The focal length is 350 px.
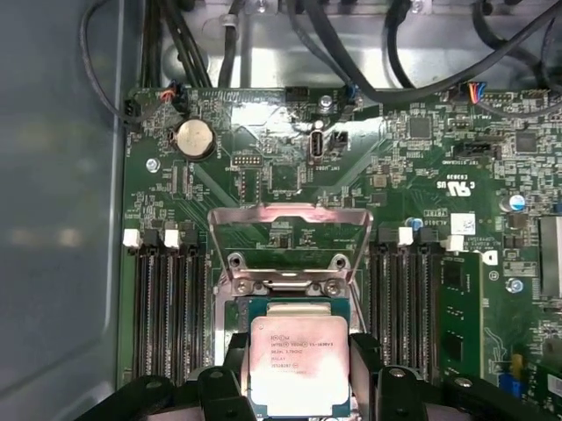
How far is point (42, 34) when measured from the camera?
0.131m

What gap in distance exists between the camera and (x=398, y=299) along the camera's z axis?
7.15 inches

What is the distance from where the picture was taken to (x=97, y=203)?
170 millimetres

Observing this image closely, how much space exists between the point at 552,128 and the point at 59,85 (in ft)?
0.803

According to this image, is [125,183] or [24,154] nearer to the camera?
[24,154]

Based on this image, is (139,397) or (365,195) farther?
(365,195)

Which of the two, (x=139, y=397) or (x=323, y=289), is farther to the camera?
(x=323, y=289)

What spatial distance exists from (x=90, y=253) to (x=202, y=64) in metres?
0.123

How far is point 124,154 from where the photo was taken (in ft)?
0.628

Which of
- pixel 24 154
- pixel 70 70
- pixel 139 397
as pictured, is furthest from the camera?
pixel 70 70

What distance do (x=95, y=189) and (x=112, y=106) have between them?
0.135 feet

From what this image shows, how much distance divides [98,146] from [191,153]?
1.77 inches

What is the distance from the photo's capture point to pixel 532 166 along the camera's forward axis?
0.188 meters

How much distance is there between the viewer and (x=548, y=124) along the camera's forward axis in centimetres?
18.9

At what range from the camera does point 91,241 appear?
165 mm

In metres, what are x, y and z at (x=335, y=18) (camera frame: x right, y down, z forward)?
(0.034, -0.118, 0.209)

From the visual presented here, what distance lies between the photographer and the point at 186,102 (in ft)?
0.619

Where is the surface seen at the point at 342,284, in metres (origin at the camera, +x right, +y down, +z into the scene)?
(0.033, 0.036, 0.179)

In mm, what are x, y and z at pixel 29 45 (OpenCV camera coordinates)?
(-90, -61, 125)

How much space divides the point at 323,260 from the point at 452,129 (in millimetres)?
101

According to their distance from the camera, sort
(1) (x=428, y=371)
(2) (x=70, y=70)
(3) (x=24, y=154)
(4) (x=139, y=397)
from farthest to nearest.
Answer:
(1) (x=428, y=371)
(2) (x=70, y=70)
(3) (x=24, y=154)
(4) (x=139, y=397)

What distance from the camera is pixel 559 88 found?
0.181 m
